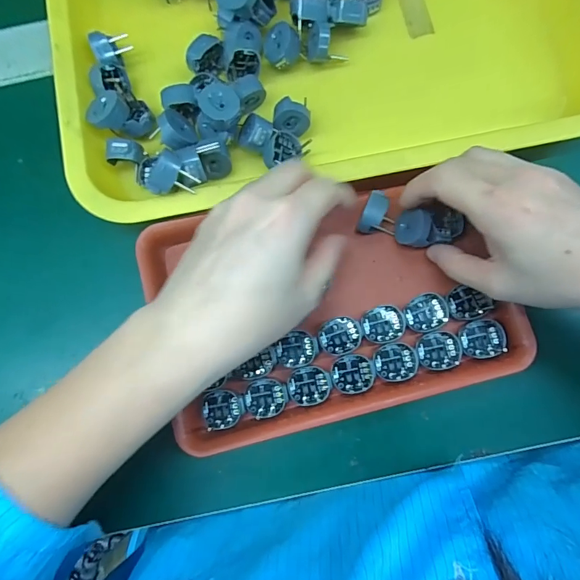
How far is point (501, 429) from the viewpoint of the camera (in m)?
0.267

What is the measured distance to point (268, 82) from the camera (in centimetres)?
30.2

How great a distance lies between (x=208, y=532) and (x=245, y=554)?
4.4cm

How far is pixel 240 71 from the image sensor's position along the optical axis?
28.9 cm

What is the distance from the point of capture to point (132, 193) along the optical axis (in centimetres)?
30.6

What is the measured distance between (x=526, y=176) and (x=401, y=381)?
0.462 ft

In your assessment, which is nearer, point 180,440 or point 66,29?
point 180,440

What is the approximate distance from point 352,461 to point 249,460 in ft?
0.224

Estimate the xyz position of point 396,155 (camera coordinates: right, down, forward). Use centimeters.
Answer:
(7.2, -9.1, 27.2)

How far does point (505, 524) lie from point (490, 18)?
0.339m

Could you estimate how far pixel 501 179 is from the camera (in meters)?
0.207

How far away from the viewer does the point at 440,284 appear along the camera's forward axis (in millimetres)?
275

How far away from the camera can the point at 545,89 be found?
27.9cm

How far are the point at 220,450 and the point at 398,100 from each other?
283mm

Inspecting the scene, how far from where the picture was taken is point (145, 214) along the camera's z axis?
10.54 inches

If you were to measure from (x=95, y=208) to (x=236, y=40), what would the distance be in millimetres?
154

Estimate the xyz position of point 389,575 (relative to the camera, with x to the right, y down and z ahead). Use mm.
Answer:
(46, 133, 186)

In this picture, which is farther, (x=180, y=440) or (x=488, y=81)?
(x=488, y=81)

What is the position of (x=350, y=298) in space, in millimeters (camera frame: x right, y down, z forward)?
(43, 6, 284)

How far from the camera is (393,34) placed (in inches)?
12.22

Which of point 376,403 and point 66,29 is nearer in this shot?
point 376,403
